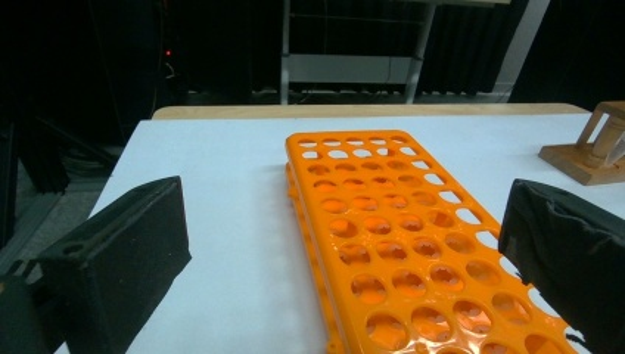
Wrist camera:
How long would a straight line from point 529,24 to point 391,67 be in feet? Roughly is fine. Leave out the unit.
5
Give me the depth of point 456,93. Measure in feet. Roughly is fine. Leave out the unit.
8
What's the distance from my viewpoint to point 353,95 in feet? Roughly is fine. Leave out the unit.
7
